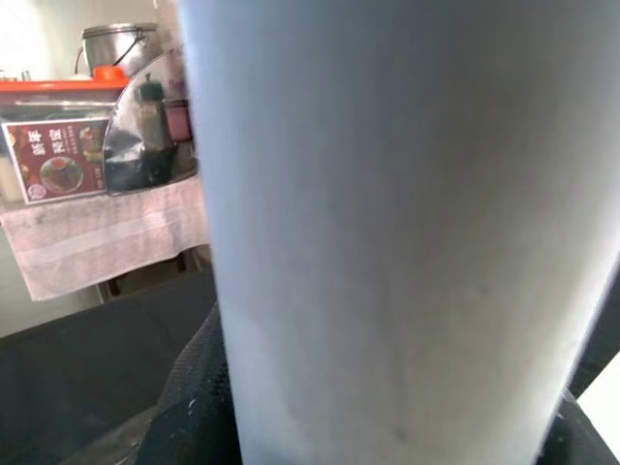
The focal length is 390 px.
Depth of the spot at pixel (382, 269) from the viewer? No need to be exact. -> 5cm
What's the z-distance of the spot at pixel (385, 286) from the camera? No need to be exact. -> 5cm
From this vantage point, how far off is the spot at pixel (462, 363)? No need to be exact. -> 6cm
Where along the depth axis is the spot at pixel (505, 68), counting from the camera? No need to be exact. -> 4cm
